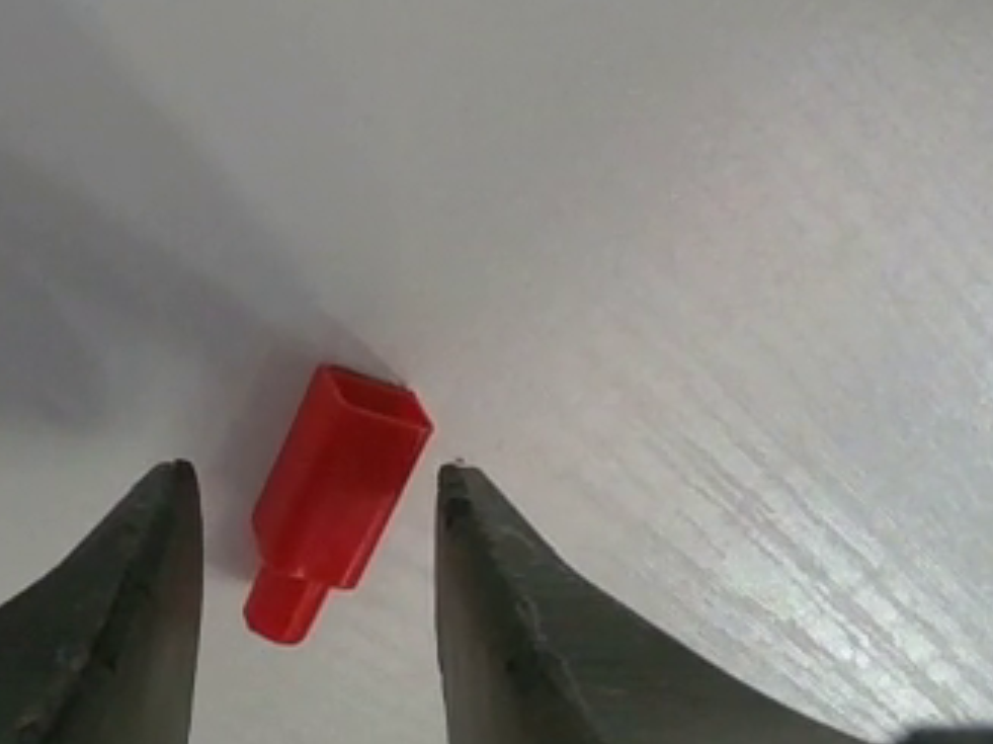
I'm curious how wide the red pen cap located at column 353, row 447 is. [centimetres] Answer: That'd be about 1.5 centimetres.
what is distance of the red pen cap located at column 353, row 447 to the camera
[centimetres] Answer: 15.2 centimetres or so.
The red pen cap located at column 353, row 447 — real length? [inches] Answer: I'd put the red pen cap located at column 353, row 447 at 1.4 inches.
